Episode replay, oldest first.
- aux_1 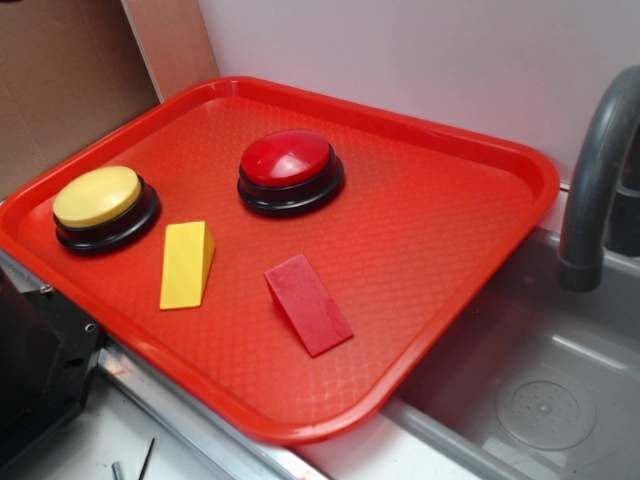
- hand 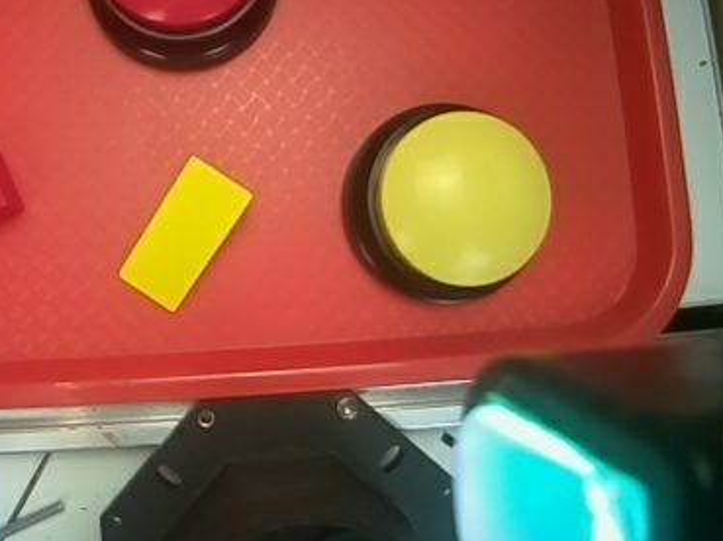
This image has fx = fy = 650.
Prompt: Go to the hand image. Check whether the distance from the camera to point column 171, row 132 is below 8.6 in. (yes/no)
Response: no

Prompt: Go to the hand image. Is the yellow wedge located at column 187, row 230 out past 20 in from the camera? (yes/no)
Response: no

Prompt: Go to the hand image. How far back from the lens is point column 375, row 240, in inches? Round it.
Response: 11 in

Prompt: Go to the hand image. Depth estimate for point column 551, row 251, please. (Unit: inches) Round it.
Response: 12 in

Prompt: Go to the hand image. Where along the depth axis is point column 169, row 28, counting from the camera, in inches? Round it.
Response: 10 in

